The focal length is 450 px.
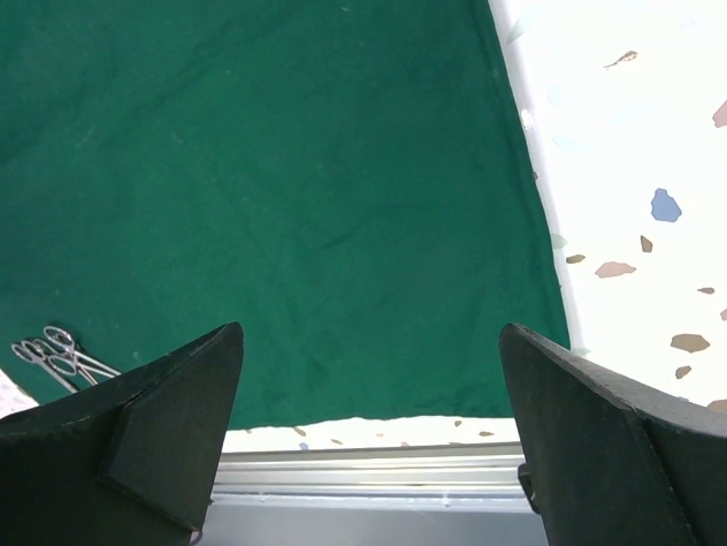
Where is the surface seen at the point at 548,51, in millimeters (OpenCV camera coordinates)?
(82, -98, 198)

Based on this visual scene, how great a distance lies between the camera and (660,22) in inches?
7.15

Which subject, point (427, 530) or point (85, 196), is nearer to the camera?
point (85, 196)

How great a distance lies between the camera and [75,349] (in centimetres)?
45.1

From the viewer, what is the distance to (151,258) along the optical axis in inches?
13.58

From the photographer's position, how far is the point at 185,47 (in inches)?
9.39

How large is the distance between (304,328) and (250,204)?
0.106m

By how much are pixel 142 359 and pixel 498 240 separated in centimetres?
35.4

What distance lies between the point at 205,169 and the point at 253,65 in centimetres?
7.6

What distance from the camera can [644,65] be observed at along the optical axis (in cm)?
19.2

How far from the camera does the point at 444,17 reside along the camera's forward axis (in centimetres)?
19.9

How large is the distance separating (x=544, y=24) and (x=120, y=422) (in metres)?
0.213

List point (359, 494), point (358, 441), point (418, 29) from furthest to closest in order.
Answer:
point (359, 494)
point (358, 441)
point (418, 29)

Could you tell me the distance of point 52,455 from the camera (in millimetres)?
63

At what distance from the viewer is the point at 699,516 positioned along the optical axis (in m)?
0.060

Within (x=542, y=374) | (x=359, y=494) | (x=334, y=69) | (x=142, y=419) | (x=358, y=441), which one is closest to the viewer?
(x=142, y=419)

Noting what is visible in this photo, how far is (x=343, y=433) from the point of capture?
0.428 meters

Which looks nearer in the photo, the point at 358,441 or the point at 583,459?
the point at 583,459

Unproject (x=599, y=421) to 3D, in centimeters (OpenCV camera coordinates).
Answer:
(4.4, 2.8, 8.3)

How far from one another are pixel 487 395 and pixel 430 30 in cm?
24.6

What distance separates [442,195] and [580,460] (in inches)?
7.07

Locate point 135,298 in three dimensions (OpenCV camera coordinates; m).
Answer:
(-0.190, 0.022, 0.379)

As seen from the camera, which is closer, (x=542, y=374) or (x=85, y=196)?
(x=542, y=374)
